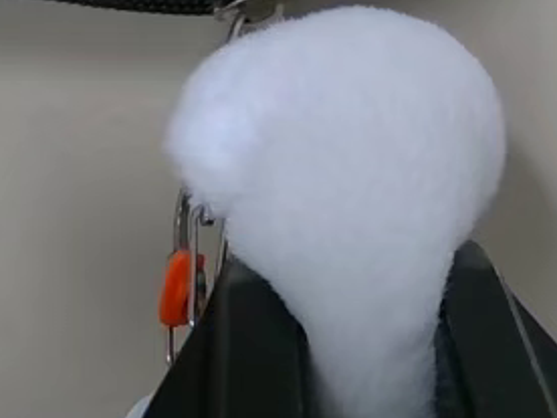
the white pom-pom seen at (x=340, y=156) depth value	70 millimeters
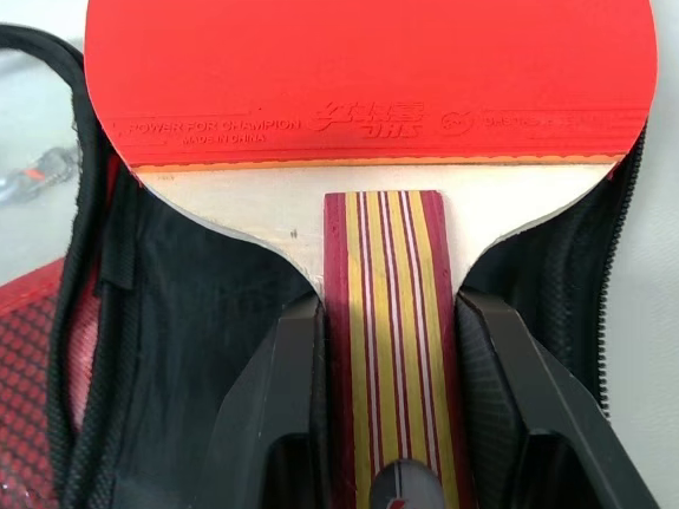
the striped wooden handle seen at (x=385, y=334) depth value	81 millimeters
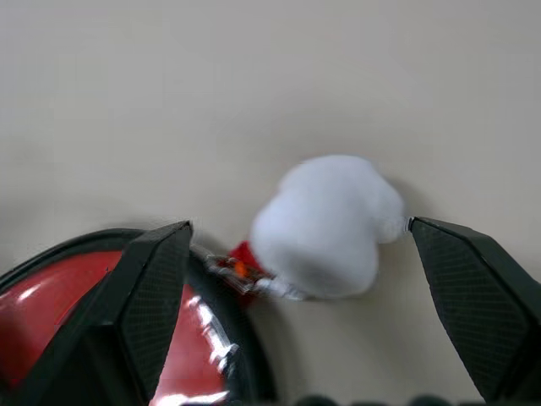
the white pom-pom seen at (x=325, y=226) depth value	127 millimeters
